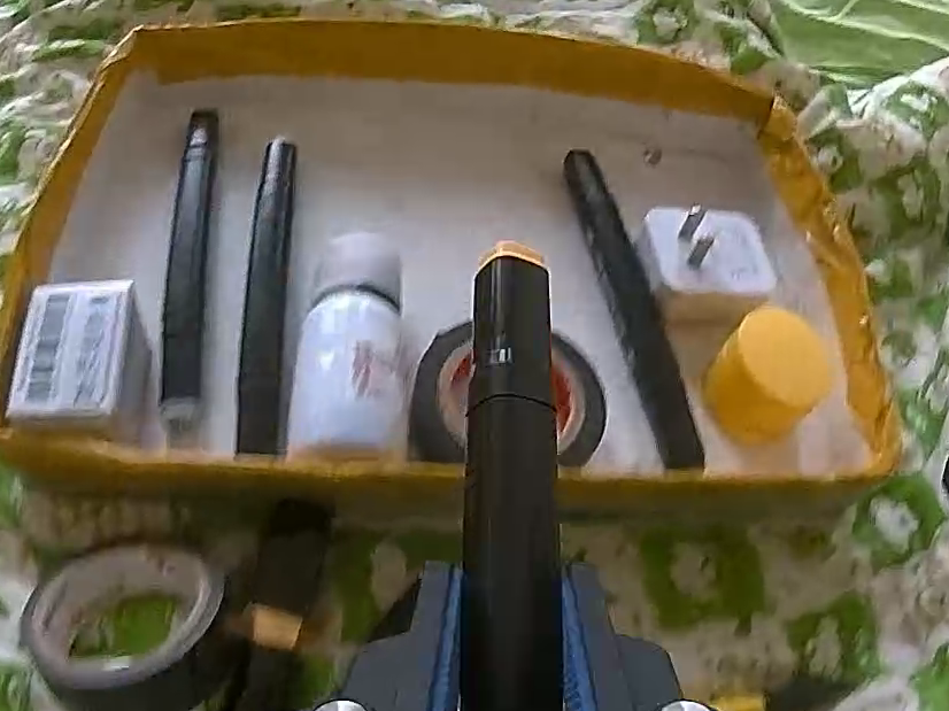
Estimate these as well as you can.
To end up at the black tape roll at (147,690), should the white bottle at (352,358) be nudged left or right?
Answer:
Left
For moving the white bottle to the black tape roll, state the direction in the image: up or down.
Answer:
Down
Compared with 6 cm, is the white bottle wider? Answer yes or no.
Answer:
No
